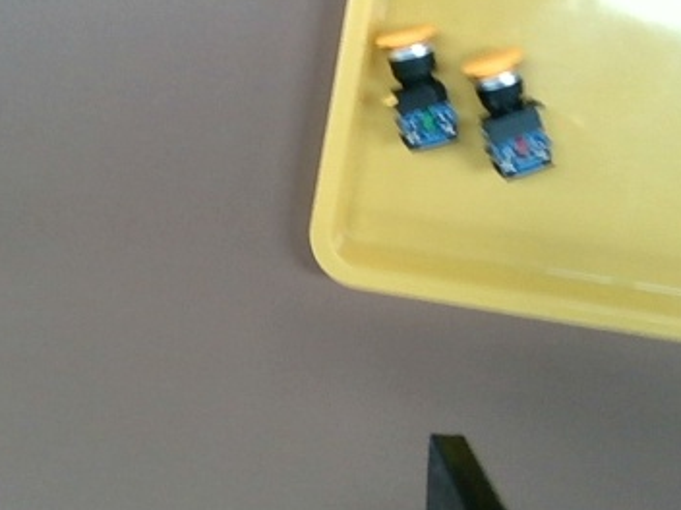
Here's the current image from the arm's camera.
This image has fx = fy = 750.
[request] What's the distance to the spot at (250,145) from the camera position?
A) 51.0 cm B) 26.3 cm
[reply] A) 51.0 cm
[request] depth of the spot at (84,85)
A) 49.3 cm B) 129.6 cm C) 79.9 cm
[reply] A) 49.3 cm
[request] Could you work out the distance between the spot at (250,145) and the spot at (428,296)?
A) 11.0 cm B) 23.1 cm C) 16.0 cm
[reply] C) 16.0 cm
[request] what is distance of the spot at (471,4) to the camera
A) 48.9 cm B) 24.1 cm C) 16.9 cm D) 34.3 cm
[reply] A) 48.9 cm
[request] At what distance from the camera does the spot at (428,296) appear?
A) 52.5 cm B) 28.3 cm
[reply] A) 52.5 cm
